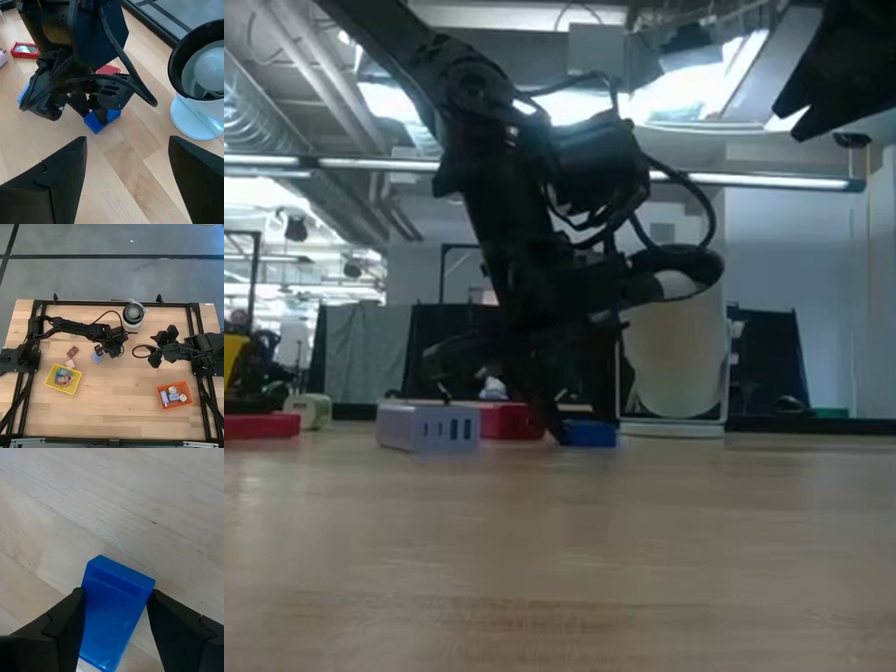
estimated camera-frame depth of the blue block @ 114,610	4 inches
